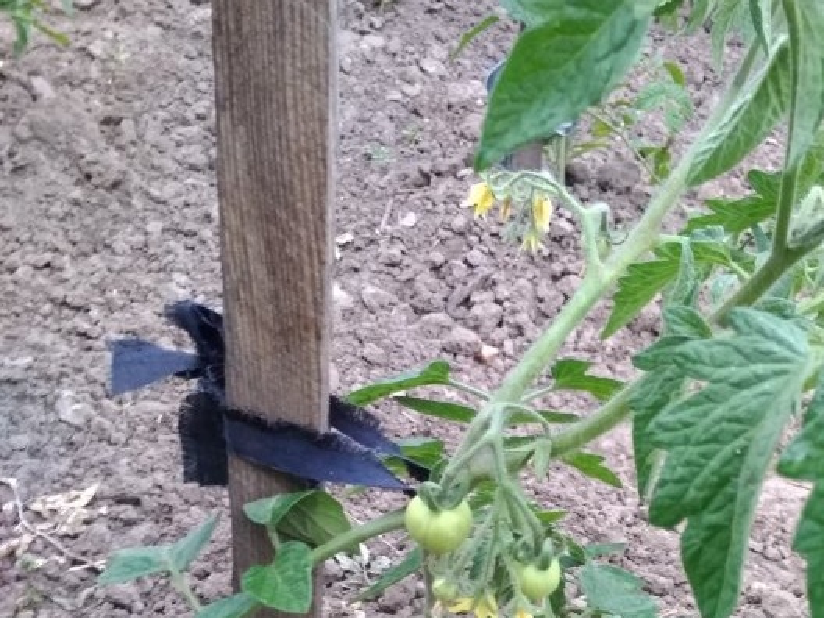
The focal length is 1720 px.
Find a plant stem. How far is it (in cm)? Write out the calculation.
Location: (603, 275)
Edge pixels: (456, 462), (752, 60)
Size in pixels = sqrt((752 - 456)^2 + (462 - 60)^2) = 499 px
Actual size: about 18.6 cm
Distance = focal length * actual size / size in pixels = 1720 * 18.6 / 499 = 64.1 cm
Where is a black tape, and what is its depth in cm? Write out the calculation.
Location: (244, 428)
Edge pixels: (113, 350), (406, 487)
Size in pixels = sqrt((406 - 113)^2 + (487 - 350)^2) = 323 px
Actual size: about 11.4 cm
Distance = focal length * actual size / size in pixels = 1720 * 11.4 / 323 = 60.7 cm
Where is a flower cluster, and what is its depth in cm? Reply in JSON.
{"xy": [490, 614], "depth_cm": 61.3}
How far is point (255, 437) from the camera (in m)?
0.60
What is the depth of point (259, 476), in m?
0.61
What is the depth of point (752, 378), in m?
0.49
